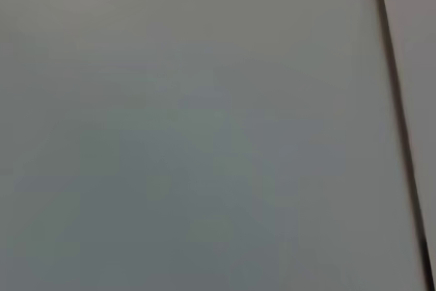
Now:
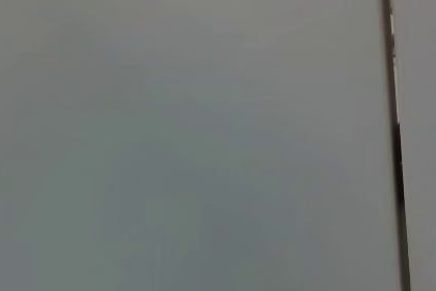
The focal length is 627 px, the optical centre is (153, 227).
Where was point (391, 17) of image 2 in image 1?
[407, 137]
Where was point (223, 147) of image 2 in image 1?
[258, 258]
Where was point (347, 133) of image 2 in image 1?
[376, 244]
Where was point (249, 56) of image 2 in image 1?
[276, 175]
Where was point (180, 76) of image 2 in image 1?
[212, 195]
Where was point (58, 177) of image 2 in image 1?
[102, 290]
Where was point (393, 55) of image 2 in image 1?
[413, 171]
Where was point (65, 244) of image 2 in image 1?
out of view
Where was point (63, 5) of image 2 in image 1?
[103, 136]
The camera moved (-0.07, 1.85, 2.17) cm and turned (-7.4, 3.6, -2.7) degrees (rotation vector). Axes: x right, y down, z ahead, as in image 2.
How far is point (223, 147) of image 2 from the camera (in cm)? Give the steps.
Match in image 1: (258, 258)
Lens distortion: small
Corrected for the turn = (258, 258) rotated by (7.4, -3.6, 2.7) degrees = (218, 181)
Shift in y = 181 - 147 = 34 px
Pixels from centre = 181 - 227 = -46 px
Depth = (focal length * move down - pixels from centre * move ahead) / shift = (627 * 1.85 - (-46) * 2.17) / 34 = (1159.95 - (-99.82)) / 34 = 1259.77 / 34 = 37.1 cm
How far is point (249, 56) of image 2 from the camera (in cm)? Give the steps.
Match in image 1: (276, 175)
Lens distortion: small
Corrected for the turn = (276, 175) rotated by (7.4, -3.6, 2.7) degrees = (242, 98)
Shift in y = 98 - 56 = 42 px
Pixels from centre = 98 - 227 = -129 px
Depth = (focal length * move down - pixels from centre * move ahead) / shift = (627 * 1.85 - (-129) * 2.17) / 42 = (1159.95 - (-279.93)) / 42 = 1439.88 / 42 = 34.3 cm
